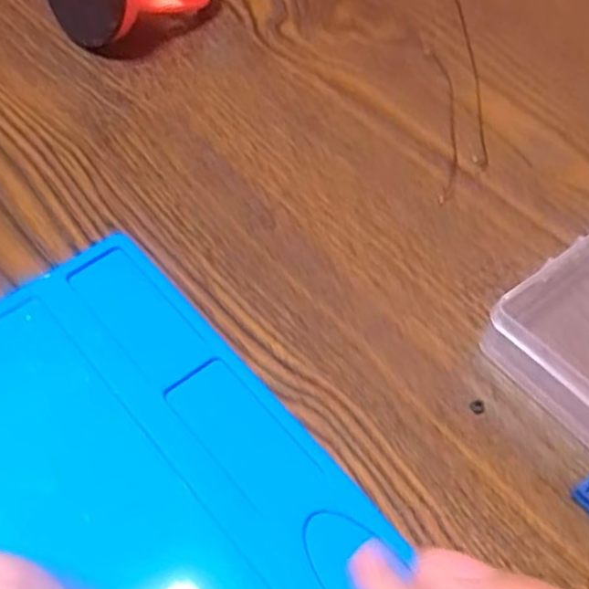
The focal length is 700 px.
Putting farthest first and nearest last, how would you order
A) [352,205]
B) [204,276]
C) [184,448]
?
[352,205], [204,276], [184,448]

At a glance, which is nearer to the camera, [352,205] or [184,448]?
[184,448]

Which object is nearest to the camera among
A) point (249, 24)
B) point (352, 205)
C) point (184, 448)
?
point (184, 448)

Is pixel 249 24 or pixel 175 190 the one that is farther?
pixel 249 24

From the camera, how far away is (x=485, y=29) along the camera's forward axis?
358 mm

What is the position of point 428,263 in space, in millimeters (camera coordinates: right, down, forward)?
(50, -10, 279)

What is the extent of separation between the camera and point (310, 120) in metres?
0.326

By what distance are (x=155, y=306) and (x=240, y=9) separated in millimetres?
182

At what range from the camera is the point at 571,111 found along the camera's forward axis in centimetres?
33.1

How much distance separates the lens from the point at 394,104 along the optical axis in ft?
1.079

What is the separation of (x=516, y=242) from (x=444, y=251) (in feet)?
0.098

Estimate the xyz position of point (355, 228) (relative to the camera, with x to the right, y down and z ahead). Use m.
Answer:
(0.023, -0.024, 0.287)

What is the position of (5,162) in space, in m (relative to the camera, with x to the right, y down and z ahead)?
(-0.124, -0.055, 0.300)

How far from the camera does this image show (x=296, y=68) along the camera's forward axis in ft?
1.130

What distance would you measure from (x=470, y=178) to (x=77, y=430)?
0.188 meters

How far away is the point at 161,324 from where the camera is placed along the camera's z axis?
25.3cm

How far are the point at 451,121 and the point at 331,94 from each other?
0.055m

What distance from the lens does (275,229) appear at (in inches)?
11.17

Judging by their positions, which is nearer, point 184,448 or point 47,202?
point 184,448

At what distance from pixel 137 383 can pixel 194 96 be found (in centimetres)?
14.9

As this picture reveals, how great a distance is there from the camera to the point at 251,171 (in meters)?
0.300

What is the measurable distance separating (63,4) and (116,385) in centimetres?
20.5

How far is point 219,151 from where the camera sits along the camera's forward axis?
1.009 ft
